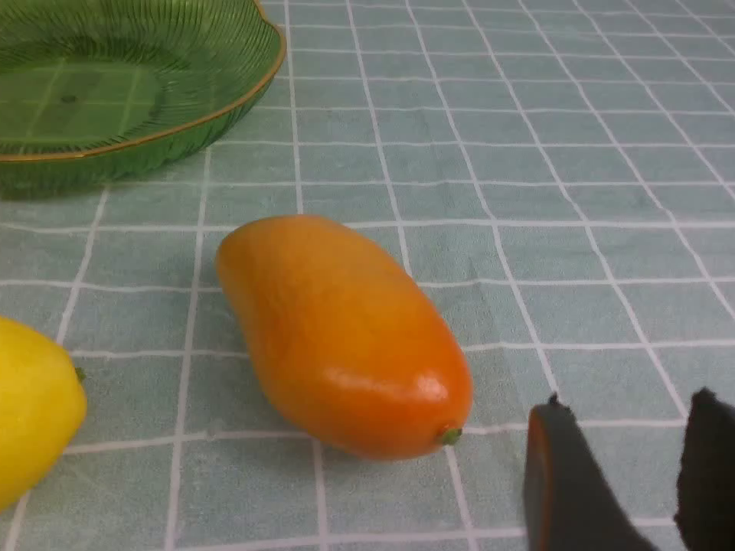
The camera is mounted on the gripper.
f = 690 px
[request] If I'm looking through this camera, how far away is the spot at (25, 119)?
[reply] 15 inches
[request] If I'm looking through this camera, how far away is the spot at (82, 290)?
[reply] 12 inches
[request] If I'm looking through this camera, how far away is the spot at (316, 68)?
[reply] 18 inches
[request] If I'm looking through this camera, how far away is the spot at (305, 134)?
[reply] 16 inches
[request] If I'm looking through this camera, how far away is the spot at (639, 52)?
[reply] 21 inches
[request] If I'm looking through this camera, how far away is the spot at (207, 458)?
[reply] 9 inches
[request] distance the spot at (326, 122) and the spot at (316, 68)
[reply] 3 inches
